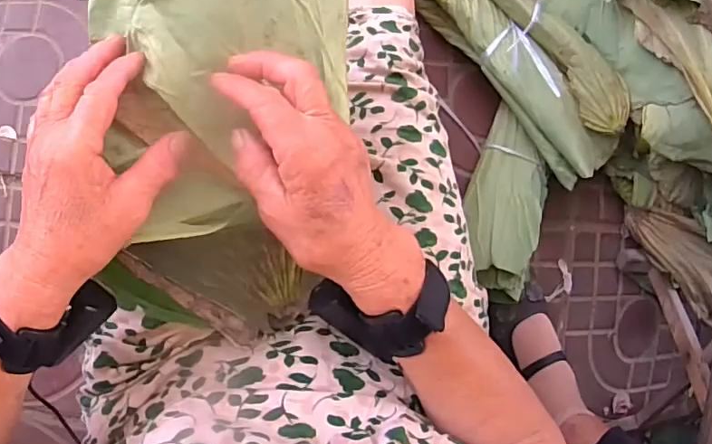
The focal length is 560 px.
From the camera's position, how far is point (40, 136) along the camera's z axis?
0.275 m

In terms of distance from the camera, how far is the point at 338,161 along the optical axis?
0.307 metres

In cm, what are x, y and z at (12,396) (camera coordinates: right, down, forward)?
(-20.0, 11.2, 28.0)

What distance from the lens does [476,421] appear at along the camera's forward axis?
347mm

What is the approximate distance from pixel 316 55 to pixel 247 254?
0.458ft

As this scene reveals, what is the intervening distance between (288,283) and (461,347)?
0.429ft

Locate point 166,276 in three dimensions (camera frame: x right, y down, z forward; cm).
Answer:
(-12.4, 3.7, 35.4)

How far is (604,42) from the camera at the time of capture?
729 mm

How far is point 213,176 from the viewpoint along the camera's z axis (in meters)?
0.350

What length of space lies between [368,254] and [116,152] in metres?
0.162

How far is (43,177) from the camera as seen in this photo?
268mm

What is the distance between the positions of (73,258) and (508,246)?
0.540m

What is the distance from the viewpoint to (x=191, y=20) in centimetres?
30.6

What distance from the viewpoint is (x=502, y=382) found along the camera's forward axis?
0.350 metres

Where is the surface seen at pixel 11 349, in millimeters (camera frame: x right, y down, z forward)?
(-190, 78, 268)

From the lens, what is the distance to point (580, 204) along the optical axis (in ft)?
2.698
